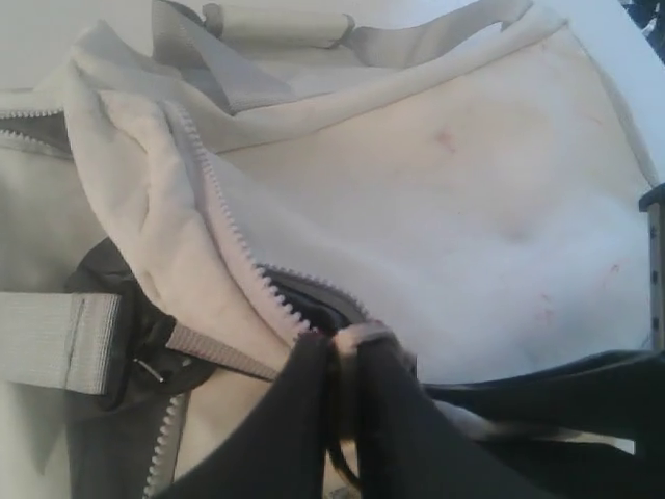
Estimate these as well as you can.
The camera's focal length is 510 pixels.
What's the distance from my viewpoint to point 267,482, in centimetres? Answer in JSON.
Answer: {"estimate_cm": 6.3}
At what distance from the camera does point 239,479 appear, in centimetres? Answer in JSON.
Answer: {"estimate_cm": 6.3}
How far off is point 370,411 from whoever took this picture, in centimetres? Answer in JSON.
Answer: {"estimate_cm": 8.5}
Camera distance of point 375,383, in centimetres? Answer in JSON.
Answer: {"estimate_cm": 9.0}
From this vantage point, how far off is point 281,412, in centimetres? Answer in JSON.
Answer: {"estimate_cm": 8.1}
distance camera point 304,384
Answer in centimetres. Answer in JSON.
Answer: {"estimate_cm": 9.0}
Estimate depth: point 338,364. Answer in centimetres. Answer in JSON.
Answer: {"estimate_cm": 10.0}
Any idea how far point 338,364 is from point 239,479, in centimetres? Answer in JSON.
Answer: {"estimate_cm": 3.9}
